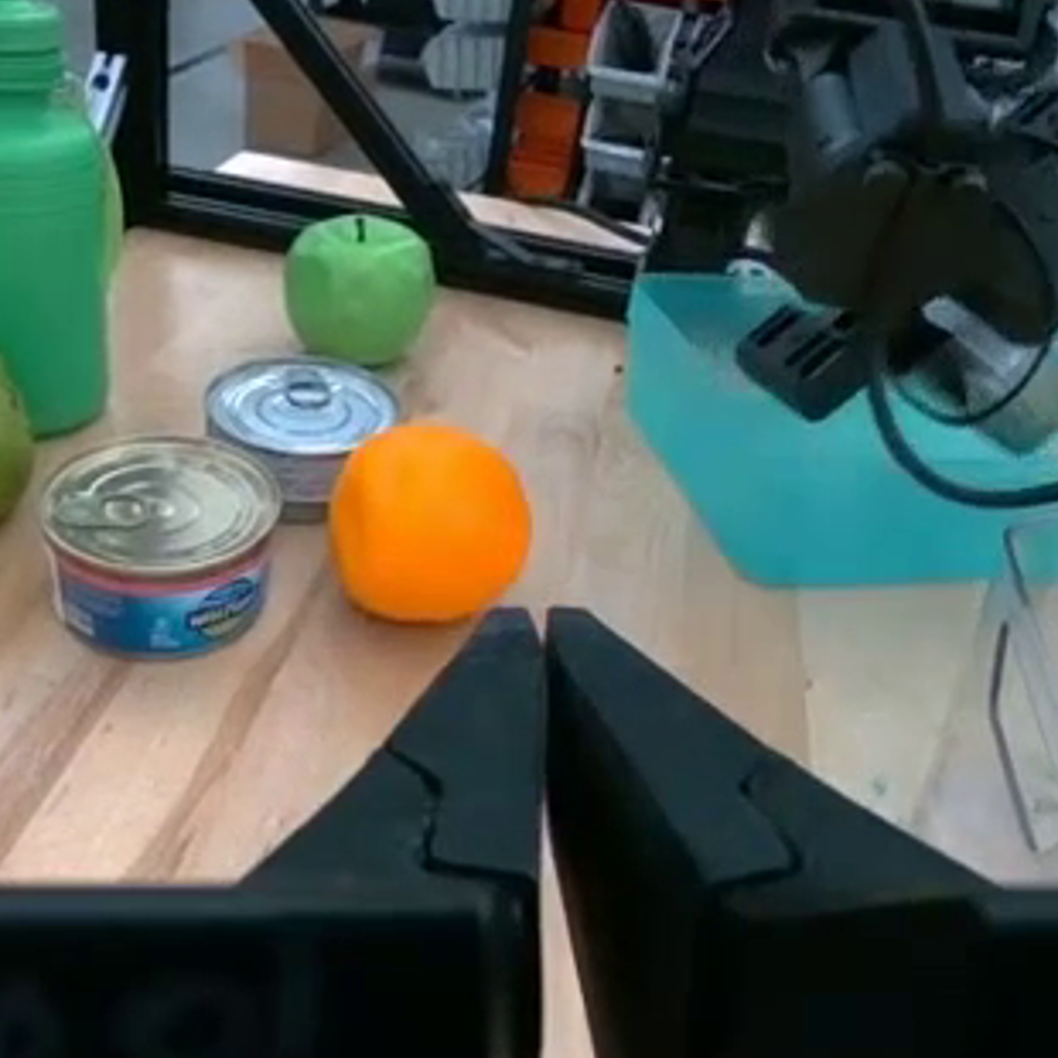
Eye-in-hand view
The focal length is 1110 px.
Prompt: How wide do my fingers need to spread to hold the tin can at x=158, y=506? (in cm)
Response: The estimated width of the tin can at x=158, y=506 is 7.2 cm.

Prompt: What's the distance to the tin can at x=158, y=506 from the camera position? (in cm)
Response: Relative to the camera, the tin can at x=158, y=506 sits at a depth of 39.6 cm.

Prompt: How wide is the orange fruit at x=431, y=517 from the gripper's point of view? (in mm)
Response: To grasp the orange fruit at x=431, y=517, the gripper must open about 73 mm.

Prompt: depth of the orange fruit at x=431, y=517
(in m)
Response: In camera coordinates, the orange fruit at x=431, y=517 has a depth of 0.388 m.

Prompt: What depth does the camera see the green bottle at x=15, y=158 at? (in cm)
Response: Relative to the camera, the green bottle at x=15, y=158 sits at a depth of 43.5 cm.

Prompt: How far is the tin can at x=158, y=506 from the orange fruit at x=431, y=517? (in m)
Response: Straight-line distance, the tin can at x=158, y=506 to the orange fruit at x=431, y=517: 0.098 m.

